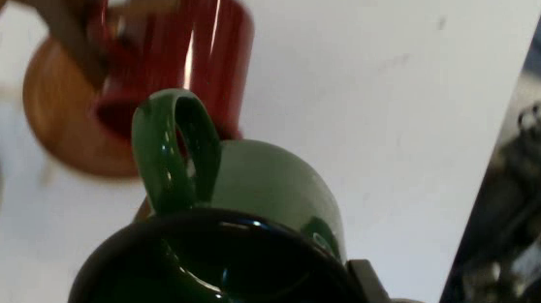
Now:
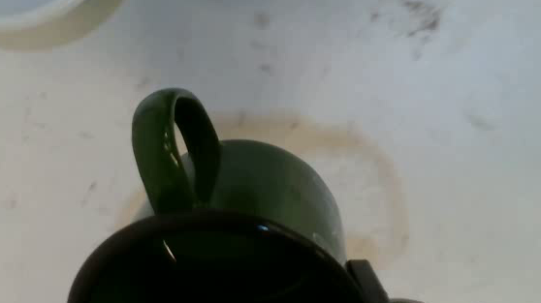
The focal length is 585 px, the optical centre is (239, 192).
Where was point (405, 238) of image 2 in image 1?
out of view
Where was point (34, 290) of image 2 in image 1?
out of view
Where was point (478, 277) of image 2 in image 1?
out of view
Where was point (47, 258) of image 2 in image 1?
out of view
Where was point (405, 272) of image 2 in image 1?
out of view
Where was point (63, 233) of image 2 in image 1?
out of view
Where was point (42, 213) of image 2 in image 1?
out of view
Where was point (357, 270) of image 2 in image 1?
on the gripper
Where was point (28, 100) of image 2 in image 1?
out of view
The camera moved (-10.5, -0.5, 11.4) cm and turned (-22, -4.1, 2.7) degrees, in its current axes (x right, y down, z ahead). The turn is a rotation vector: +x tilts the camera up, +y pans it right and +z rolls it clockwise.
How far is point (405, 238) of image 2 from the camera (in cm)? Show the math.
Match in image 1: out of view, so can't triangulate
Estimated depth ≈ 33.2 cm
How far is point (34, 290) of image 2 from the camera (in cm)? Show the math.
Match in image 1: out of view, so can't triangulate
Estimated depth ≈ 37.0 cm
